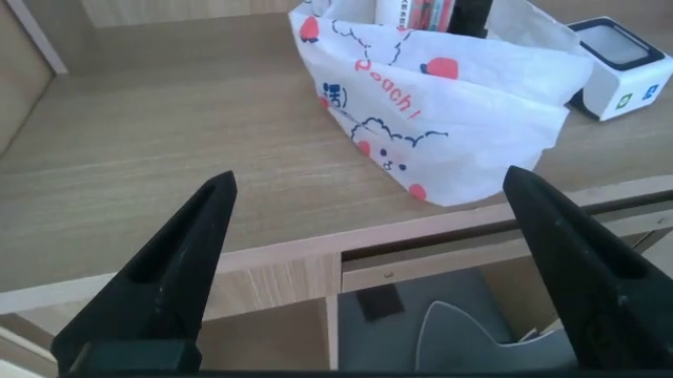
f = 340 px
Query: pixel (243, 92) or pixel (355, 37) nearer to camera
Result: Pixel (355, 37)
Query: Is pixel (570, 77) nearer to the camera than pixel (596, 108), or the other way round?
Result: Pixel (570, 77)
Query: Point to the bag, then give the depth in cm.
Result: (442, 105), 27 cm
